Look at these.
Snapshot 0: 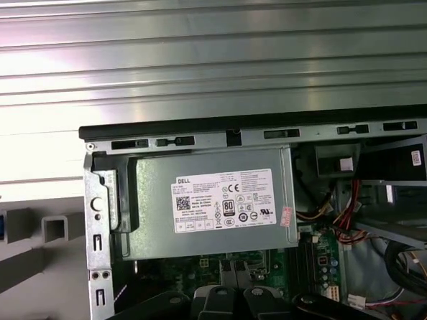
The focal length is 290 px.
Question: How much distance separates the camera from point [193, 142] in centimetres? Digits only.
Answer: 20.8

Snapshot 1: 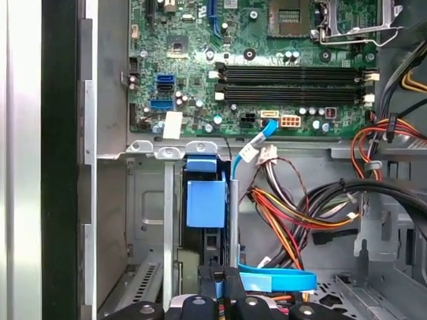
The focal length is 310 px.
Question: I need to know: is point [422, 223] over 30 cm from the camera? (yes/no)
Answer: no

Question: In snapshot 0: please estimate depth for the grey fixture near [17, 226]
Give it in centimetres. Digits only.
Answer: 33.8

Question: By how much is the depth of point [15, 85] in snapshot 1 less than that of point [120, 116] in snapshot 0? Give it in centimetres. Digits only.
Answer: 5.3

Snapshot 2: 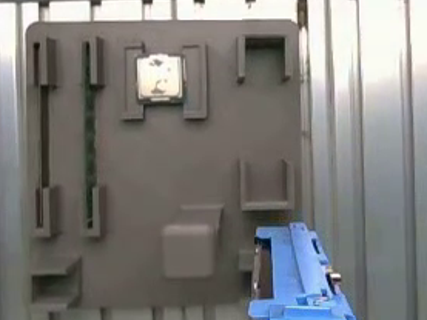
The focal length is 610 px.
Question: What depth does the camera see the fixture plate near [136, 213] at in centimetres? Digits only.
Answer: 47.1

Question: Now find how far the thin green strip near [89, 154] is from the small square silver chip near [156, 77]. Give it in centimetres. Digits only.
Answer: 7.6

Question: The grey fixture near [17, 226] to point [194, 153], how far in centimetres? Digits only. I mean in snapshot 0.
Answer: 26.6

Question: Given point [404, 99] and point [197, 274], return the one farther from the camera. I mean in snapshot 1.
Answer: point [404, 99]

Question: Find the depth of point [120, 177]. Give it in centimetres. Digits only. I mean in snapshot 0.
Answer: 20.6

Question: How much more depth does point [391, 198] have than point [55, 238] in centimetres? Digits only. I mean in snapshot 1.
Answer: 11.7

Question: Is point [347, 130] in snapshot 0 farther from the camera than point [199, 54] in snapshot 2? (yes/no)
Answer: no

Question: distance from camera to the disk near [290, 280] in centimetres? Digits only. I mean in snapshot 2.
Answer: 17.0

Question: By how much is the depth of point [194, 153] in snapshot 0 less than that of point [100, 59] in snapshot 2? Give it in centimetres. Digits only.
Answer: 23.8

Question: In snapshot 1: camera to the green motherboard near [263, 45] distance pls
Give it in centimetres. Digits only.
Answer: 30.9

